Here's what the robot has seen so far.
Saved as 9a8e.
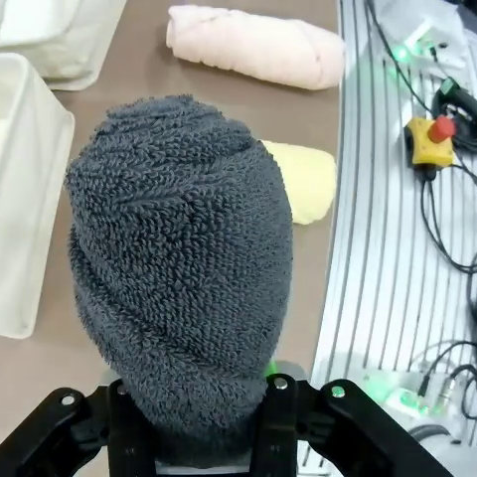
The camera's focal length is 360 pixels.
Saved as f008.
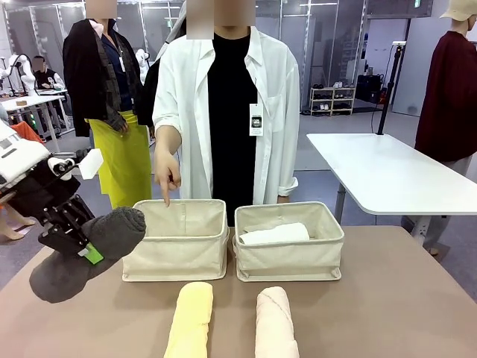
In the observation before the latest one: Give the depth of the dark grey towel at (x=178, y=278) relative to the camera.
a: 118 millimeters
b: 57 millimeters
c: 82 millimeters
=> c: 82 millimeters
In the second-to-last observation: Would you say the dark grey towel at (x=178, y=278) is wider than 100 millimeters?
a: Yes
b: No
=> b: No
